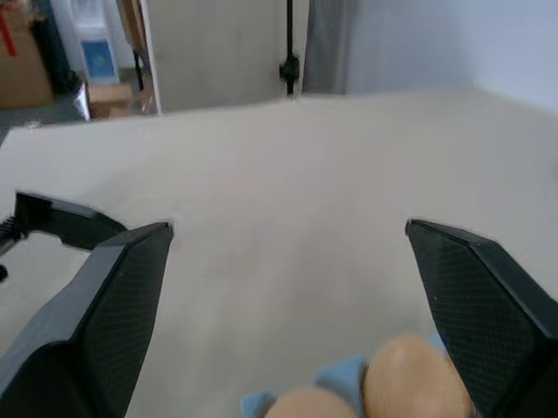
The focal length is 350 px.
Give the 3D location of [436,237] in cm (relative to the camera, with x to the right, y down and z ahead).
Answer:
(4.1, 0.7, 8.7)

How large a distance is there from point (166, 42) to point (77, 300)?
3.027 feet

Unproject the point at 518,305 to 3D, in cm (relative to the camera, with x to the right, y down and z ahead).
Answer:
(4.4, 1.7, 6.1)

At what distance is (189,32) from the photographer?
2.800 feet

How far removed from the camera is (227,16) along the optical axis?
0.87 metres

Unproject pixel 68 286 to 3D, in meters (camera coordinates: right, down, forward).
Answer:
(-0.039, 0.015, 0.065)

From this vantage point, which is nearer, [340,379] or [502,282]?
[502,282]

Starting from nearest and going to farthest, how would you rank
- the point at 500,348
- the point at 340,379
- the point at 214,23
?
the point at 500,348, the point at 340,379, the point at 214,23

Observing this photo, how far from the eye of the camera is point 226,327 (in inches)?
8.67

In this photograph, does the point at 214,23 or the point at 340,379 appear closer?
the point at 340,379

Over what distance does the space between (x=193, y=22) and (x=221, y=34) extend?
2.96 inches

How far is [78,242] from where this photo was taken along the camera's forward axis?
0.20 m

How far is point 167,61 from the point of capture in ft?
2.83

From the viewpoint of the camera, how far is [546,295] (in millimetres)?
62

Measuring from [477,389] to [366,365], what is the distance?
10.4cm

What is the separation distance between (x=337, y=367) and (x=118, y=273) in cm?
13.7

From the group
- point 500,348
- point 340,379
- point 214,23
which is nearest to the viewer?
point 500,348

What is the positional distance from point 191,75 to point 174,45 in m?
0.08

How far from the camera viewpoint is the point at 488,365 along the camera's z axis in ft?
0.22

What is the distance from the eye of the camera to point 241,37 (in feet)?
2.98

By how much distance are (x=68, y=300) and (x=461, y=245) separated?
81 millimetres

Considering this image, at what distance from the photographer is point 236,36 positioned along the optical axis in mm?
900
